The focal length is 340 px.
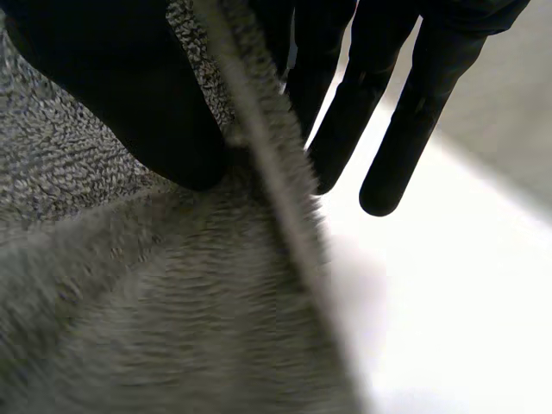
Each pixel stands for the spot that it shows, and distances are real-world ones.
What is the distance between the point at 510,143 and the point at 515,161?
0.026 m

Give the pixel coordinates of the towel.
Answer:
[173, 328]

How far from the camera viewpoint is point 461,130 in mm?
518

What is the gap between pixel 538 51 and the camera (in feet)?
1.429

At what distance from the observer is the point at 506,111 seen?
0.470 m

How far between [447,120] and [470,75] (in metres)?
0.070

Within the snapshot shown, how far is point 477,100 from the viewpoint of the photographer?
1.629 ft

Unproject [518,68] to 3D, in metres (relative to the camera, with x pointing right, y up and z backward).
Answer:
(0.331, 0.183, -0.453)

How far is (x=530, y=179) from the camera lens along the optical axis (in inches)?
18.00

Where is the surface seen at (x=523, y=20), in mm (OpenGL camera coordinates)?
(331, 242, -444)

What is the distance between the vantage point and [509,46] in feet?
1.506

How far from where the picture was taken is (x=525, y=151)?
1.502 feet

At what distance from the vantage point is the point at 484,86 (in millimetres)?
488
